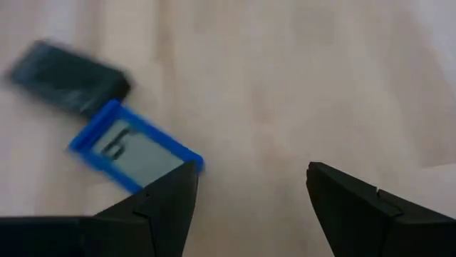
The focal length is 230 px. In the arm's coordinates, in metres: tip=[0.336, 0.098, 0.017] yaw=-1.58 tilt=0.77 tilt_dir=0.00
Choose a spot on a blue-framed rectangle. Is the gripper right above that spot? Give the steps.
Blue-framed rectangle: pixel (116, 125)
Going straight down, the gripper lands at: (249, 177)
Gap right in the image: about -0.074 m
Gap up in the image: about 0.027 m
Image right, in the arm's axes = (cos(yaw), sin(yaw)) = (cos(-1.58), sin(-1.58)) = (-0.009, -1.000)
Image up, in the arm's axes = (-sin(yaw), cos(yaw)) = (1.000, -0.009)
Move = gap right * image right + gap up * image up = -0.074 * (-0.009, -1.000) + 0.027 * (1.000, -0.009) = (0.028, 0.074) m
Goal = tip + move = (0.336, 0.098) + (0.028, 0.074) = (0.364, 0.172) m
Distance to move = sqrt(0.028^2 + 0.074^2) = 0.079 m
Lined up (within 0.02 m)? 0.079 >= 0.02, so no
